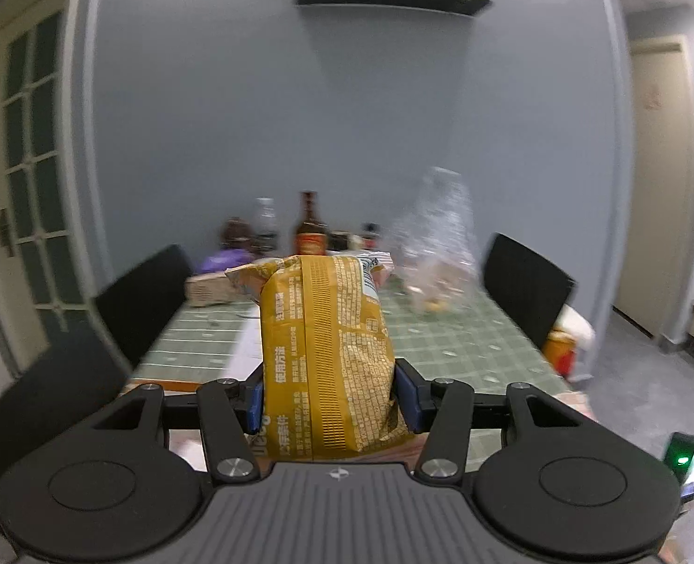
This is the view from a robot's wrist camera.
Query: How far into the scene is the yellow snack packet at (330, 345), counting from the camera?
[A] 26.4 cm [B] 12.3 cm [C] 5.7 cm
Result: [B]
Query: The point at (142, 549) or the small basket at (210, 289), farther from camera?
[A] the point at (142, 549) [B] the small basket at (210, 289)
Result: [B]
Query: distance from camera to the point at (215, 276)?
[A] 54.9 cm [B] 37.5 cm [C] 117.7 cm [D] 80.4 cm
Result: [D]
